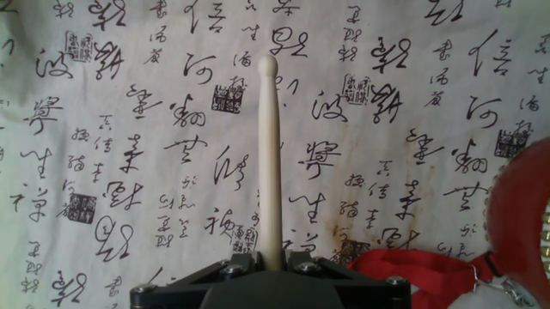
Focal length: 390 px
<question>If I'm looking through this camera, how far away is pixel (29,248) in cm? Tell me briefly.</question>
<answer>Estimated at 43.3 cm.</answer>
<question>Pixel (29,248) and pixel (33,247): distance in cm? Tell me briefly.</question>
<answer>About 0.5 cm, straight-line.</answer>
<question>Please report the distance between the lens and pixel (271,47). (in cm) Tell me briefly.</question>
<answer>Looks like 41.8 cm.</answer>
<question>At what distance from the camera does pixel (33,235) appear in cm? Tell me briefly.</question>
<answer>Depth: 43.3 cm.</answer>
<question>Is pixel (114,239) nearer than 70 cm to the camera or not? Return a boolean.</question>
<answer>True</answer>
